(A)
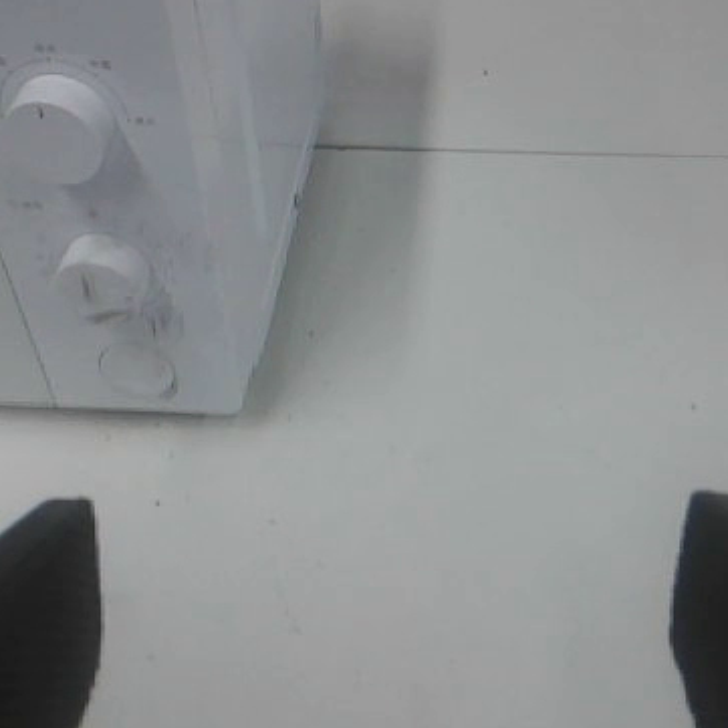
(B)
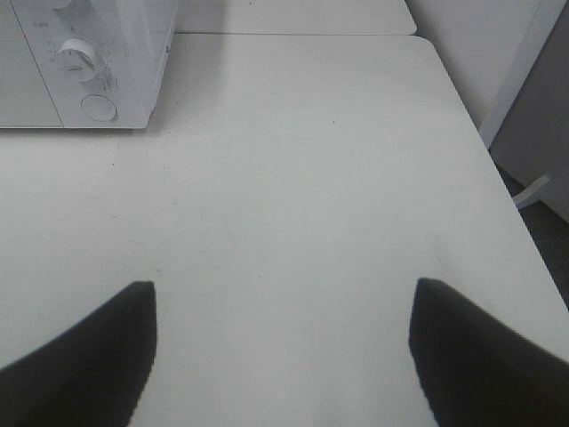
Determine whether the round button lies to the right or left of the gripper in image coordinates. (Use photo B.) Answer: Left
